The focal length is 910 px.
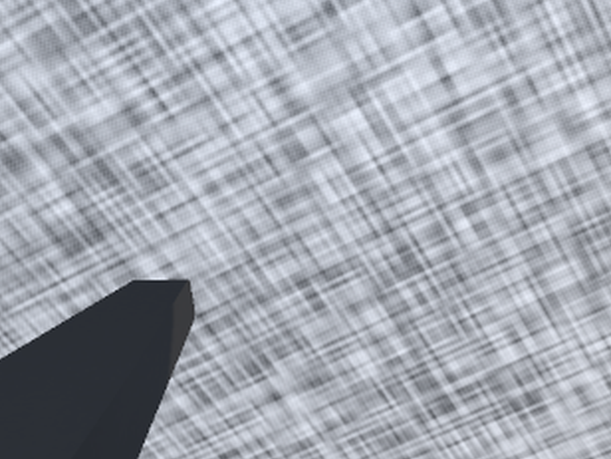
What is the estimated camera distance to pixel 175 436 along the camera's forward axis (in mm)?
253

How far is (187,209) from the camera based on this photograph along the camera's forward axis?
0.218m

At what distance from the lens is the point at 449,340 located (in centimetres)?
22.7

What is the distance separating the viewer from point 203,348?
0.237m

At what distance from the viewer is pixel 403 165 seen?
0.205m

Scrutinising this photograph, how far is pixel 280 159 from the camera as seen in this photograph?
20.8 cm

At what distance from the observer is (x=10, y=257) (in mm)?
231
